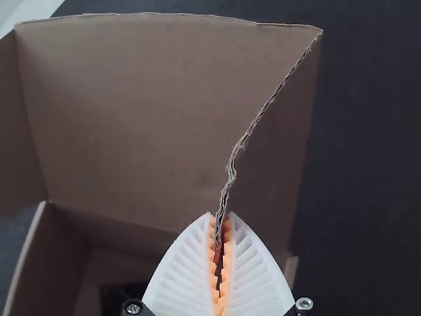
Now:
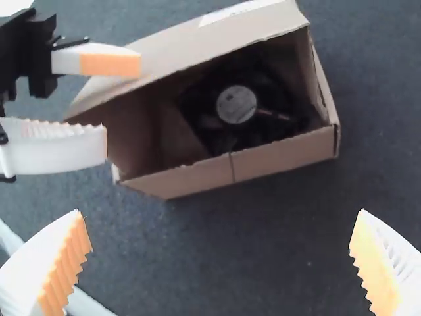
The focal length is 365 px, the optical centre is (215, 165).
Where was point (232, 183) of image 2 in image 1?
out of view
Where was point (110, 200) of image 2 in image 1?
out of view
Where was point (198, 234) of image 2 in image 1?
out of view
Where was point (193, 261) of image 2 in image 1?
out of view
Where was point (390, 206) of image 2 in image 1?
out of view
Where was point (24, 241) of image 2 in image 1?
out of view
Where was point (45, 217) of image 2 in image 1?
out of view
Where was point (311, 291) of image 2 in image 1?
out of view
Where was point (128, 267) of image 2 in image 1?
out of view
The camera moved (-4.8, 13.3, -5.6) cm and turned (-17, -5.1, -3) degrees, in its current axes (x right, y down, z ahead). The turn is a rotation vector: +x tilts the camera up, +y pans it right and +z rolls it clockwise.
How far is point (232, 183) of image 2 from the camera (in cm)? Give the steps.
Match in image 1: out of view, so can't triangulate
Depth: about 33.6 cm
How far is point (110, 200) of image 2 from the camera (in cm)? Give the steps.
Match in image 1: out of view, so can't triangulate
Depth: about 37.7 cm
